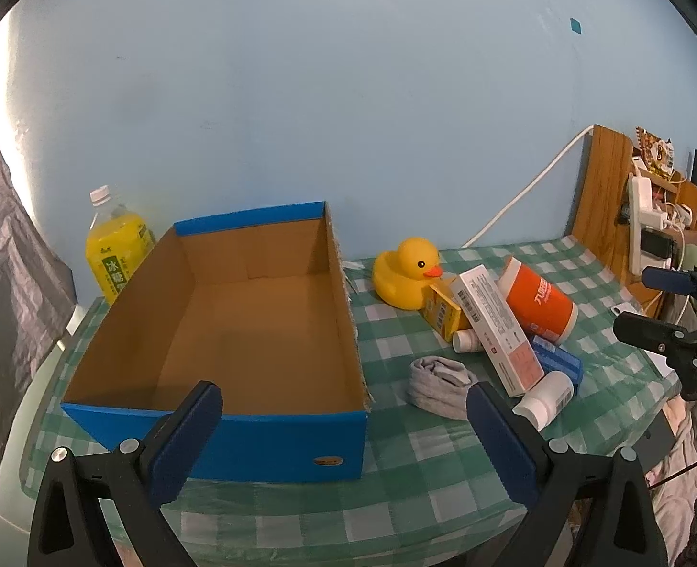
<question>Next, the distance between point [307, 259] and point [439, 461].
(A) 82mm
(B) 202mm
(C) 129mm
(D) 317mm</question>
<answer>(D)</answer>
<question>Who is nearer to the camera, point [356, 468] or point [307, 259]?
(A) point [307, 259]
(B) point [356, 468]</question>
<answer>(B)</answer>
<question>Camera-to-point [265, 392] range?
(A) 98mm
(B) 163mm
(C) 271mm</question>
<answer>(C)</answer>
